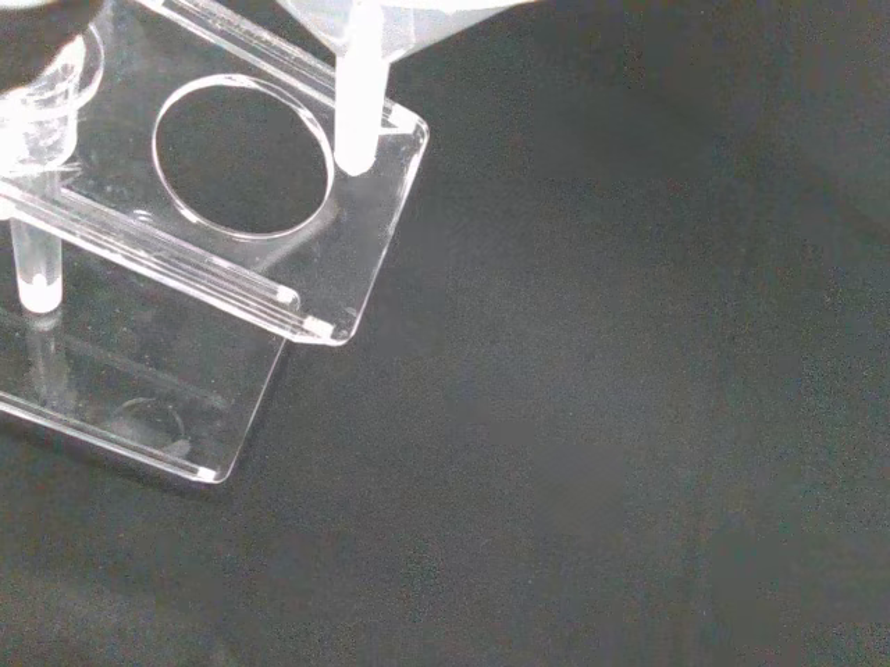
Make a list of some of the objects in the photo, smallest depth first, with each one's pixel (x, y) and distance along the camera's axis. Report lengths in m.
1. clear plastic funnel: [39, 118]; 0.206 m
2. clear acrylic rack: [145, 325]; 0.371 m

